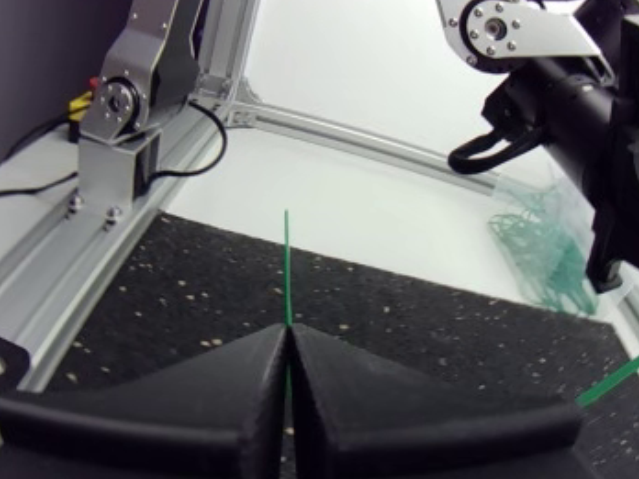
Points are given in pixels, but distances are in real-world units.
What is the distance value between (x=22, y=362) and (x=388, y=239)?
1.341 feet

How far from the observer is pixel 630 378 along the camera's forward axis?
1.235 feet

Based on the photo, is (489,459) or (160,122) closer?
(489,459)

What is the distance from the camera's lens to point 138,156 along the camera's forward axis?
1.102ft

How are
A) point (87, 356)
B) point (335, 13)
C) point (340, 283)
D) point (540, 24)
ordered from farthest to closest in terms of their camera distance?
point (335, 13)
point (340, 283)
point (87, 356)
point (540, 24)

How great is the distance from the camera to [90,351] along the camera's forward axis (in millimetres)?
243

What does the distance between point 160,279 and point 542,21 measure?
33.3cm

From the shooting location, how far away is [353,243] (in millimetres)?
471

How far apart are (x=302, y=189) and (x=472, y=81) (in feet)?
1.308

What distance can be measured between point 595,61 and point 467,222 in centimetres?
42.6

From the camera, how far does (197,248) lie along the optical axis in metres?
0.369

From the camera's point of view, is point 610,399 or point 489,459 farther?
point 610,399

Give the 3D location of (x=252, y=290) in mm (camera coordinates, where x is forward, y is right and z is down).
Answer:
(344, -56, 43)

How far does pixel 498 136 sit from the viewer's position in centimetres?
25.9

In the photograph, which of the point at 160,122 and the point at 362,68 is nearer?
the point at 160,122

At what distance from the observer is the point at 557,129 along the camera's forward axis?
0.704 feet

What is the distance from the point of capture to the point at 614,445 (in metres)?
0.287

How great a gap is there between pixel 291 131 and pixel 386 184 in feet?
0.635

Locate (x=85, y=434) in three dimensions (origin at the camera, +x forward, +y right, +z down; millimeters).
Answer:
(35, -24, 20)

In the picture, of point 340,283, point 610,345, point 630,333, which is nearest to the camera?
point 340,283

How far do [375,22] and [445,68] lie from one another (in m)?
0.148

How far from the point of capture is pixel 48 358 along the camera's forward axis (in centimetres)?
21.7

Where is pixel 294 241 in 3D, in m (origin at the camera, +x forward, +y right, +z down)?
(0.438, -0.026, 0.002)
